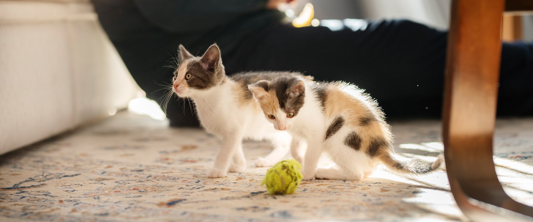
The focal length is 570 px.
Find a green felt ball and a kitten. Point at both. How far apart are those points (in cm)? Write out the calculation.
Green felt ball: at (283, 177), depth ≈ 63.6 cm
Kitten: at (333, 127), depth ≈ 70.1 cm
Difference across the image ≈ 8.4 cm
Depth difference = 70.1 − 63.6 = 6.5 cm
Straight-line distance = √(difference across the image² + depth difference²) = √(8.4² + 6.5²) = 10.6 cm
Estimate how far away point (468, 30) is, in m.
0.555
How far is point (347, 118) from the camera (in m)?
0.697
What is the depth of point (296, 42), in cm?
102.0
